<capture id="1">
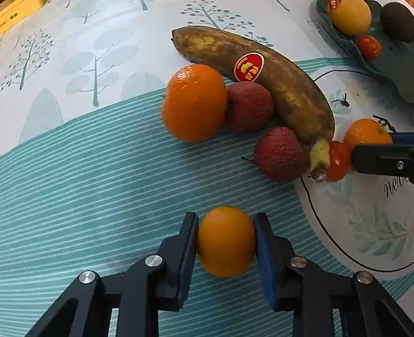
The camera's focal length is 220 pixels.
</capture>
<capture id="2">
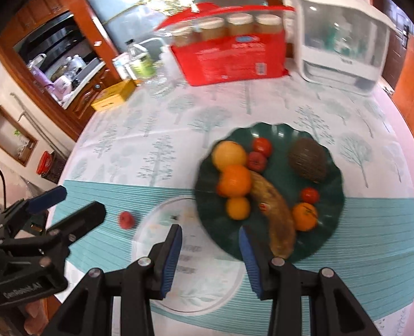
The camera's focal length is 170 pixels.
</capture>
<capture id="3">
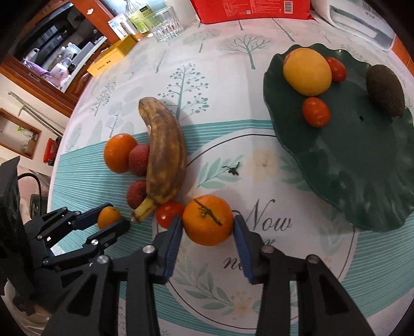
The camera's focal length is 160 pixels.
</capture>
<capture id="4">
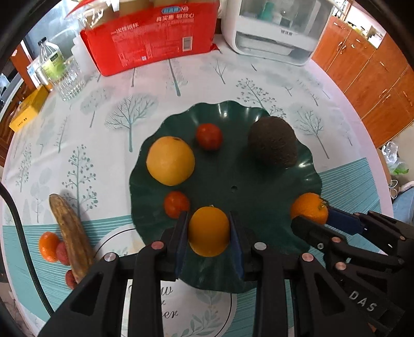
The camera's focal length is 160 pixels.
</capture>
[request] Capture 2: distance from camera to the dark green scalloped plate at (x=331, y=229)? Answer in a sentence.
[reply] The depth of the dark green scalloped plate at (x=331, y=229) is 18.2 cm.
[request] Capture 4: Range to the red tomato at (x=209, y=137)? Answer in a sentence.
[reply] The depth of the red tomato at (x=209, y=137) is 18.9 cm.
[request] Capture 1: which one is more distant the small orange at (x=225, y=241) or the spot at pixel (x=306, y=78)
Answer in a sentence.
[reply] When the small orange at (x=225, y=241) and the spot at pixel (x=306, y=78) are compared by camera distance, the farther is the spot at pixel (x=306, y=78).
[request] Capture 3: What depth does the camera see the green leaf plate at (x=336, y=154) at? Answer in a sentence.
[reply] The estimated depth of the green leaf plate at (x=336, y=154) from the camera is 10.9 cm.
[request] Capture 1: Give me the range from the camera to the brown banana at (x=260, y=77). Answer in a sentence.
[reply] Looking through the camera, the brown banana at (x=260, y=77) is about 13.5 cm away.
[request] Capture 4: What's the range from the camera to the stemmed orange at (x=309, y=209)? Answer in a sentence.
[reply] The range from the camera to the stemmed orange at (x=309, y=209) is 11.5 cm.
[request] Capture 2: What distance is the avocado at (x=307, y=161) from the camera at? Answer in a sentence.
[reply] The scene depth at the avocado at (x=307, y=161) is 21.8 cm.
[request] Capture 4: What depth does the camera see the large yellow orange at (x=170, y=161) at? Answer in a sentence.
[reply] Looking through the camera, the large yellow orange at (x=170, y=161) is about 15.2 cm away.
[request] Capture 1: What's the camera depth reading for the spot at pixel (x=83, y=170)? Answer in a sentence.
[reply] Relative to the camera, the spot at pixel (x=83, y=170) sits at a depth of 14.1 cm.
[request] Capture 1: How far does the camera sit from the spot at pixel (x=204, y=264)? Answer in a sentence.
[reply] Seen from the camera, the spot at pixel (x=204, y=264) lies at a depth of 10.7 cm.
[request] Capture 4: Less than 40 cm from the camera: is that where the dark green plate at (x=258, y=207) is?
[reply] yes
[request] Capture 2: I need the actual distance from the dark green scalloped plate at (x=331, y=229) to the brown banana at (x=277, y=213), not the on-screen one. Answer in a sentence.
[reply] The dark green scalloped plate at (x=331, y=229) and the brown banana at (x=277, y=213) sit about 8.9 cm from each other.
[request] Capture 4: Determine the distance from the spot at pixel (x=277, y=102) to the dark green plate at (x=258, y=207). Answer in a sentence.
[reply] The distance from the spot at pixel (x=277, y=102) to the dark green plate at (x=258, y=207) is 20.5 cm.
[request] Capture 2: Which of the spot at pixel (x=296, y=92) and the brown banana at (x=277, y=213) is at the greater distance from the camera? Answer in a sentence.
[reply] Of the spot at pixel (x=296, y=92) and the brown banana at (x=277, y=213), the camera is farther from the spot at pixel (x=296, y=92).
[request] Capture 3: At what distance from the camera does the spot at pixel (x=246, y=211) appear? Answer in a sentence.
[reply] The spot at pixel (x=246, y=211) has a depth from the camera of 13.1 cm.
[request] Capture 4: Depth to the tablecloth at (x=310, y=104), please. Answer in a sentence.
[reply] Relative to the camera, the tablecloth at (x=310, y=104) sits at a depth of 27.0 cm.
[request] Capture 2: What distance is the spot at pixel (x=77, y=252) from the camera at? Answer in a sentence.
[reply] Relative to the camera, the spot at pixel (x=77, y=252) sits at a depth of 29.8 cm.
